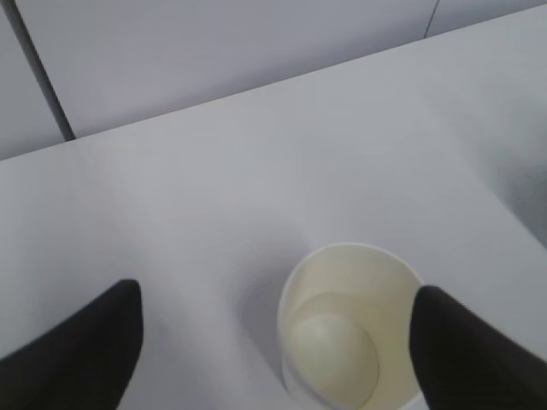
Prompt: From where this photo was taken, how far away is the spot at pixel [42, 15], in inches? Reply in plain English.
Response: The camera sees the spot at pixel [42, 15] at a depth of 11.6 in.

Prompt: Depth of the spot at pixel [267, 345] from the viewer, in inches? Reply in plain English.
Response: From the lens, the spot at pixel [267, 345] is about 10.3 in away.

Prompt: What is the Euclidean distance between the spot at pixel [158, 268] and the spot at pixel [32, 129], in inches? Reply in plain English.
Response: The straight-line distance between the spot at pixel [158, 268] and the spot at pixel [32, 129] is 6.9 in.

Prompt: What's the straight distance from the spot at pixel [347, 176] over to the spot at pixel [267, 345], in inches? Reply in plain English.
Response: In the real scene, the spot at pixel [347, 176] and the spot at pixel [267, 345] are separated by 6.0 in, point to point.

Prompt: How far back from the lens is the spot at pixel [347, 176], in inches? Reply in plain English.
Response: Measured from the camera, the spot at pixel [347, 176] is 13.8 in away.

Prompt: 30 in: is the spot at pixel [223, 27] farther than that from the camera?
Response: No.

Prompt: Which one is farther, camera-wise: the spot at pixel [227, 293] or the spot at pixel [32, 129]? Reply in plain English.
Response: Between the spot at pixel [227, 293] and the spot at pixel [32, 129], the more distant from the lens is the spot at pixel [32, 129].

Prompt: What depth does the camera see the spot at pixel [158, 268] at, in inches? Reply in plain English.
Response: The spot at pixel [158, 268] sits 11.4 in from the camera.

